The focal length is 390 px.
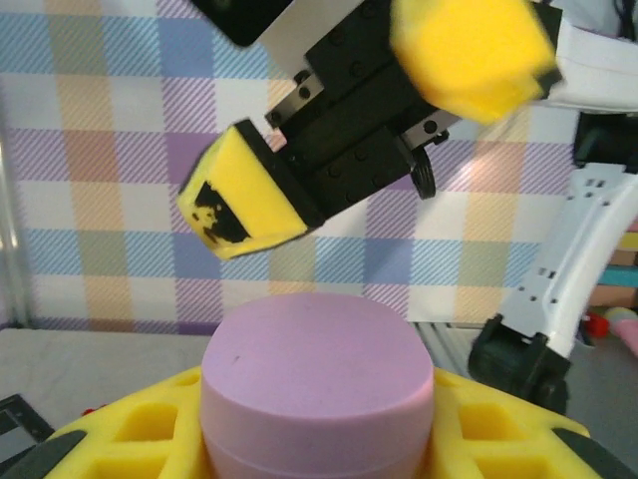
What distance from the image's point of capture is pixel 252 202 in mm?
158

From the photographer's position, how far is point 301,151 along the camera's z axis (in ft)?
0.627

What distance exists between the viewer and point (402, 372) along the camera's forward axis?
62mm

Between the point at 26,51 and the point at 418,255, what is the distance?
743mm

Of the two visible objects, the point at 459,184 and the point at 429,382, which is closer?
the point at 429,382

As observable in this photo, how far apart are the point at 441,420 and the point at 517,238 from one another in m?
0.729

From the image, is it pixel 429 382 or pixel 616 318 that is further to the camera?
pixel 616 318

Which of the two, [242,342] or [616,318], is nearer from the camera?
[242,342]

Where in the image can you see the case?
(319, 379)

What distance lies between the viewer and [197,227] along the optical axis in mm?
131

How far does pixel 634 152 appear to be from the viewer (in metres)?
0.381

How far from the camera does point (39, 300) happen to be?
29.36 inches

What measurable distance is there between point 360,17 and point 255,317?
12.8 centimetres

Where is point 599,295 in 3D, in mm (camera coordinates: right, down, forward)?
(552, 106, 747)

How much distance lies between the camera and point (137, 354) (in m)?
0.613

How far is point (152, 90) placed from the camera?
2.121 ft

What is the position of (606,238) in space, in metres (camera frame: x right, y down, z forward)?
(0.289, -0.003, 0.382)

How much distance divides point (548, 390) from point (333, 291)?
1.370 feet
